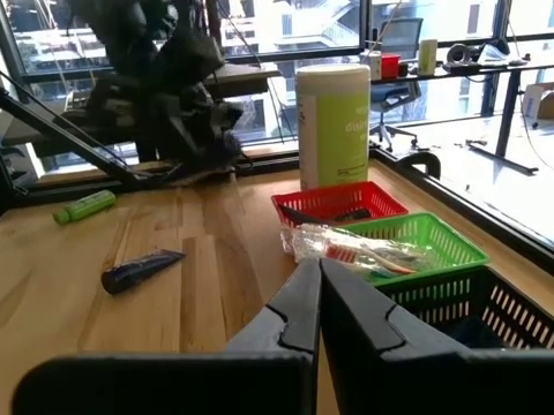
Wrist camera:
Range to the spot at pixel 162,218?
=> 0.610 m
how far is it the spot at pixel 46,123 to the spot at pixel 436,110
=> 3.743 m
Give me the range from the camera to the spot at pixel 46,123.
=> 0.655 m
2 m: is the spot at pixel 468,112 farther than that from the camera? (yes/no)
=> yes
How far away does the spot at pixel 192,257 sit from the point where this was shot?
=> 0.495 m
